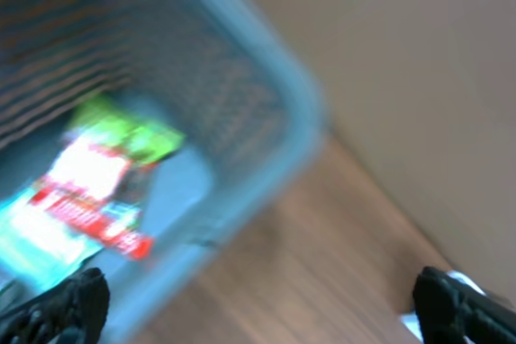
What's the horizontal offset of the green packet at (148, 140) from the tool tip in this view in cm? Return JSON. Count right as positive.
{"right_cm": -16.7}
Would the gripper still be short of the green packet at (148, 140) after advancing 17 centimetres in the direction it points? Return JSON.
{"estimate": true}
